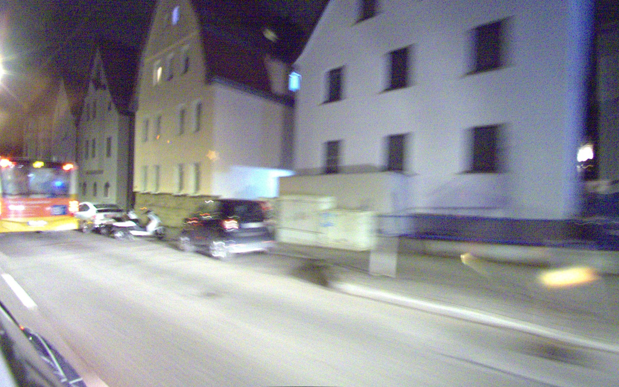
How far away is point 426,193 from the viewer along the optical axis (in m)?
10.9

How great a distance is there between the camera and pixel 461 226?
10.2 metres

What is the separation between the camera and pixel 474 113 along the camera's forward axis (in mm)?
9994

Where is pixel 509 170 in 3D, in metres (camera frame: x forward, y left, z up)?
(9.35, -5.96, 0.62)

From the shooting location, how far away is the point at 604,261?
609cm

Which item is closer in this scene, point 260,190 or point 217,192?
point 217,192

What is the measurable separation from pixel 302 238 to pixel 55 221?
30.3 feet

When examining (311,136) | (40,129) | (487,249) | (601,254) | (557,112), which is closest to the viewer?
(601,254)

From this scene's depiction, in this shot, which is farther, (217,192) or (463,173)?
(217,192)

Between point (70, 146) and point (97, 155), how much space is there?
10575mm

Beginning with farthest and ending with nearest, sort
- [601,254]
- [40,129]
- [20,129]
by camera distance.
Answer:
1. [20,129]
2. [40,129]
3. [601,254]

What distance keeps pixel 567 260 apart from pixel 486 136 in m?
4.72

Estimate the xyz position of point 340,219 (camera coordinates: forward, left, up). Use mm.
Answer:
(9521, -1069, -789)

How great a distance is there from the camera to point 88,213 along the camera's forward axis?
495 inches

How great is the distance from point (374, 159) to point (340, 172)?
1.87 metres

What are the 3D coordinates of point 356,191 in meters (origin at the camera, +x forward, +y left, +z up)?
(10.59, -1.69, 0.03)

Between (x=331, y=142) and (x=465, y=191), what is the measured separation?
5.86m

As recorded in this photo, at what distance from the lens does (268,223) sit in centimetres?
862

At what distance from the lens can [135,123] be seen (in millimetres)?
20962

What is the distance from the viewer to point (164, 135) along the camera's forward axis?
18.2 meters

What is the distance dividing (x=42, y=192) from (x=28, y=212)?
2.53 ft

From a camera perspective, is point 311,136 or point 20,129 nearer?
point 311,136

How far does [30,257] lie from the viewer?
8.68m
